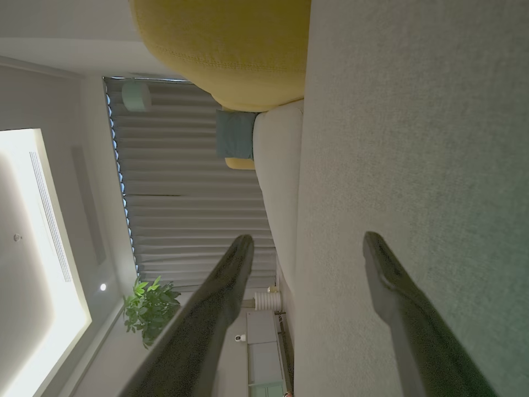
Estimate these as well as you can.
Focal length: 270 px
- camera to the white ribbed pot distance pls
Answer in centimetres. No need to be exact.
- 366cm.
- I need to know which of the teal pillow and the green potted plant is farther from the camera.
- The green potted plant.
